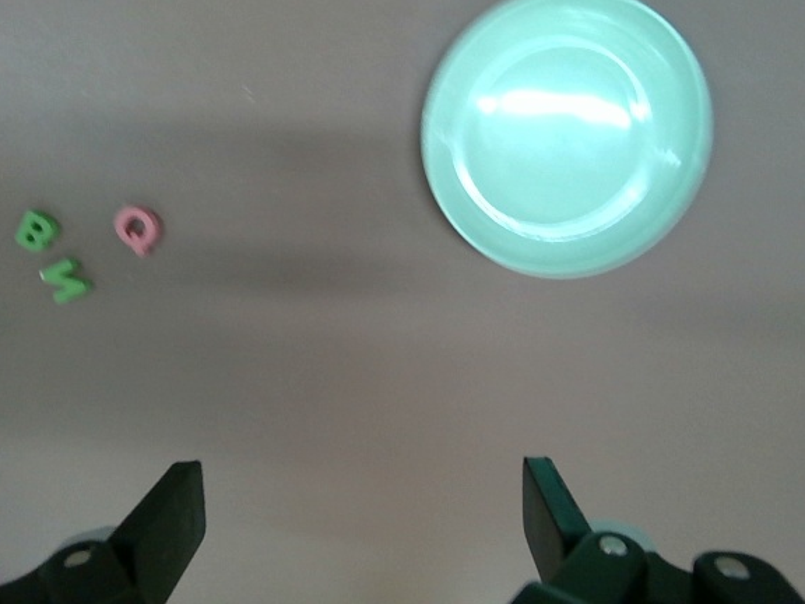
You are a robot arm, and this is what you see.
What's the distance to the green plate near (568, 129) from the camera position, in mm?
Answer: 394 millimetres
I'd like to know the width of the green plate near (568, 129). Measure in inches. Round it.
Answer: 8 inches
